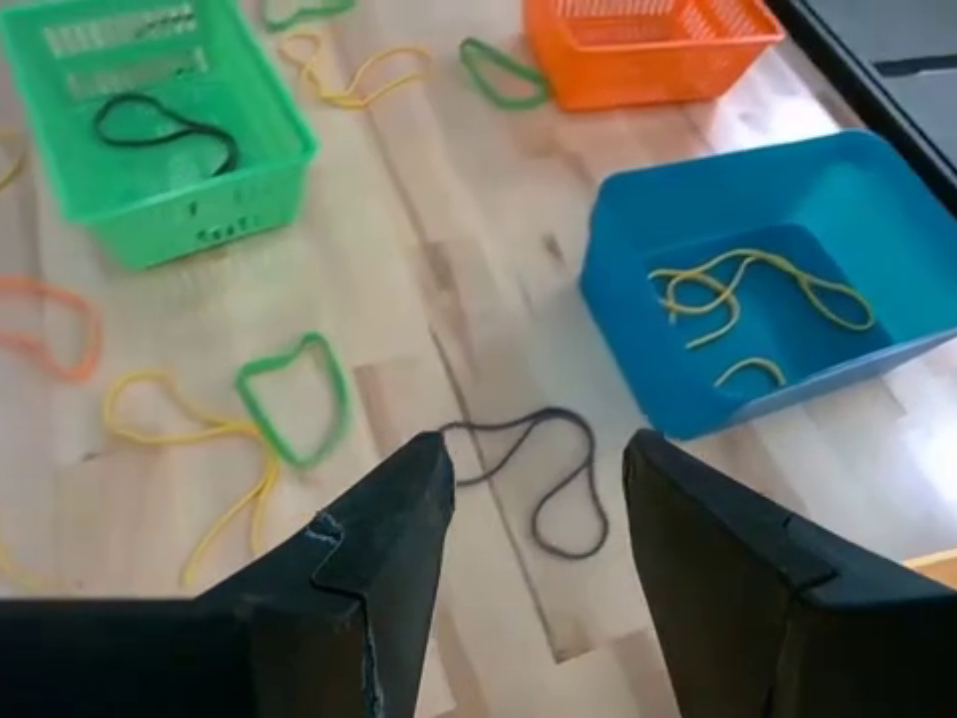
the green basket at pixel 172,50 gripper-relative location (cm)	19.2 to the left / 8.9 up / 31.6 forward
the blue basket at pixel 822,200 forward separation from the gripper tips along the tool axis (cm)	30.1
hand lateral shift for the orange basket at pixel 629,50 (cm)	7.4 to the right
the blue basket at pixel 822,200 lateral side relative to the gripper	right
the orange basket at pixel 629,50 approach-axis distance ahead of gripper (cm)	32.7
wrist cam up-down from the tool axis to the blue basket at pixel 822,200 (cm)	0.5 up
